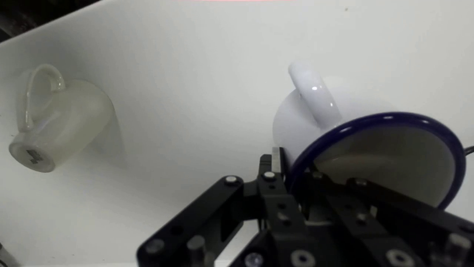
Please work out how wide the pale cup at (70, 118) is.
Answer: 8.6 centimetres
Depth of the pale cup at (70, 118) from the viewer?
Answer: 30.2 centimetres
